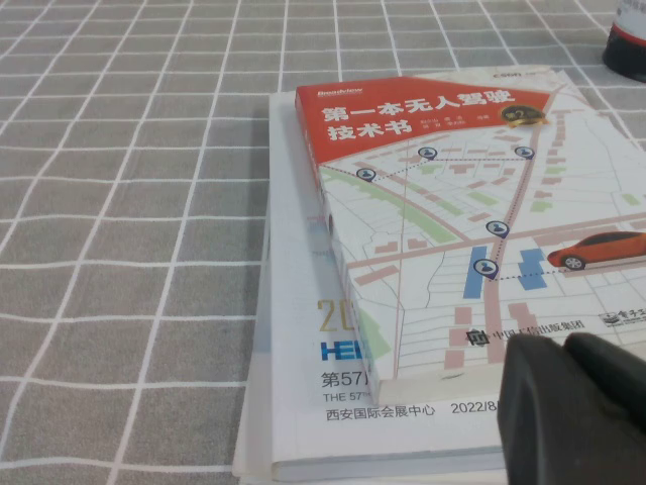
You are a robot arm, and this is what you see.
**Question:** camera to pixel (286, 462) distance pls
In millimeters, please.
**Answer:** 226 mm

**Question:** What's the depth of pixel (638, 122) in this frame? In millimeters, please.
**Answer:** 426 mm

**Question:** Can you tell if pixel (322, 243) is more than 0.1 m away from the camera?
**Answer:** Yes

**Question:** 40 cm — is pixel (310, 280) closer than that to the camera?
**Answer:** Yes

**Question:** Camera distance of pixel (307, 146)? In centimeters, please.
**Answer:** 37.1 cm

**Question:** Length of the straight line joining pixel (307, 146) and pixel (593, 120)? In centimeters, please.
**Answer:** 16.7 cm

